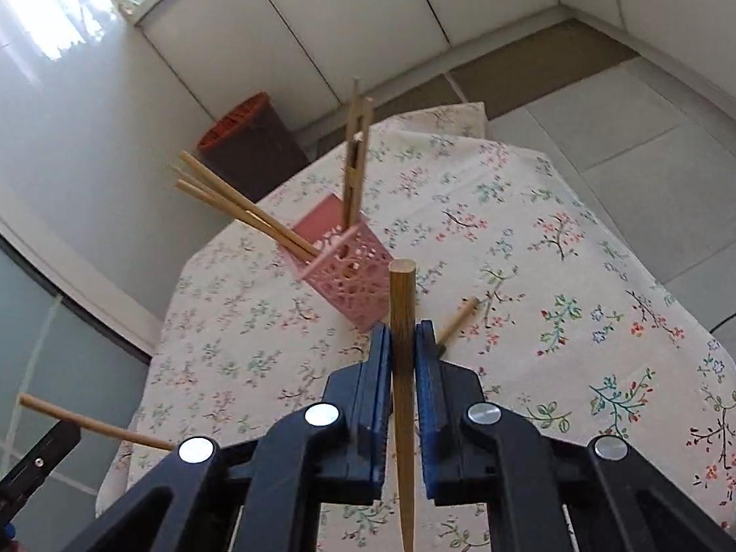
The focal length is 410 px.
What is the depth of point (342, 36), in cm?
110.0
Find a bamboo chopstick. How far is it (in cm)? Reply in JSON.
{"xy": [401, 269], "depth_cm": 10.7}
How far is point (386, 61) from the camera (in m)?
1.18
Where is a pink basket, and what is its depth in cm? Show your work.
Pixel: (349, 273)
Edge pixels: (320, 294), (372, 232)
Span in the image = sqrt((372 - 320)**2 + (294 - 232)**2) = 81 px
True span ~ 6.7 cm
Depth = focal length * true span / span in the image = 410 * 6.7 / 81 = 33.9 cm
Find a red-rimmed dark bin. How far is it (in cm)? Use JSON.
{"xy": [247, 147], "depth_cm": 100.8}
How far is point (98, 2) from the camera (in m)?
0.78
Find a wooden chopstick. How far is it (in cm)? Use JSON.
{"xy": [298, 240], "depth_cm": 35.2}
